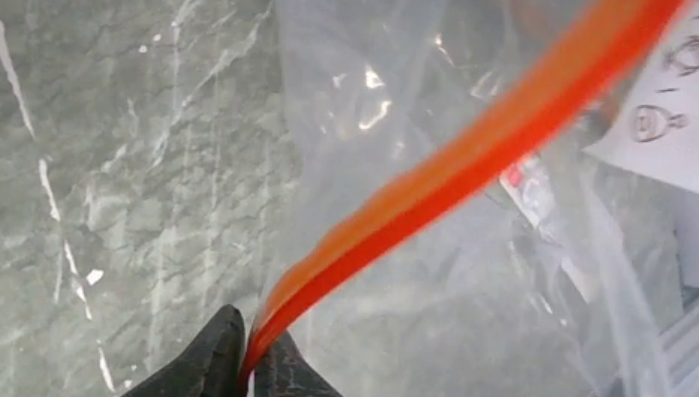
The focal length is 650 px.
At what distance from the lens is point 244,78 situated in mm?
376

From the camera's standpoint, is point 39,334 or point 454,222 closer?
point 39,334

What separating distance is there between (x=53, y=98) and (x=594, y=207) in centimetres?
47.4

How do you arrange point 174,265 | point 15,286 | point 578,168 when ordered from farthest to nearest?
point 578,168 > point 174,265 > point 15,286

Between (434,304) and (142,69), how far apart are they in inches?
10.46

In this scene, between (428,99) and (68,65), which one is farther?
(428,99)

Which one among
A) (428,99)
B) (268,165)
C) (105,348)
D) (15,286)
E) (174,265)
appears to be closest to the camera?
(15,286)

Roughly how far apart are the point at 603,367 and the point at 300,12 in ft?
1.429

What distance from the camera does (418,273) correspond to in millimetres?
466

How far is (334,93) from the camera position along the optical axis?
1.382ft

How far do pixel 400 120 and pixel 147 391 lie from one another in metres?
0.379

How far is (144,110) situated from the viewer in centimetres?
33.5

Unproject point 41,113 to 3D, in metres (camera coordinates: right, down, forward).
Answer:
(-0.150, -0.042, 0.301)

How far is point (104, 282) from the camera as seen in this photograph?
319 millimetres

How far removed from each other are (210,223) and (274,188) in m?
0.049

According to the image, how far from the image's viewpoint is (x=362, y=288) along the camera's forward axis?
434 mm

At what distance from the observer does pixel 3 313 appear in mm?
286

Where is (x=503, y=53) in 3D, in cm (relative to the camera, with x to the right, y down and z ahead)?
(11.7, -11.2, 52.4)

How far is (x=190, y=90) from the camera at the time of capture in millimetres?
353

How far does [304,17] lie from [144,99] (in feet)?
0.407

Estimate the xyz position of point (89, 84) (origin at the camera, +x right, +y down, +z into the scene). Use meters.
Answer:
(-0.132, -0.058, 0.316)

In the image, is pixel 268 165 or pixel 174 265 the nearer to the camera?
pixel 174 265

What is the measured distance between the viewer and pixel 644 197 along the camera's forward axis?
25.68 inches
